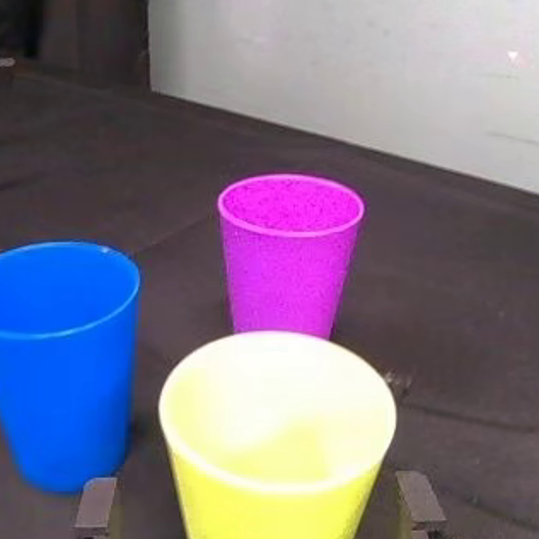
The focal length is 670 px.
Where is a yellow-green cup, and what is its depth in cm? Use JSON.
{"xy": [277, 418], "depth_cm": 21.7}
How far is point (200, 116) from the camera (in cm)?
66.1
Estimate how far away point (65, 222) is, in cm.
46.2
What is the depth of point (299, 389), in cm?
21.2
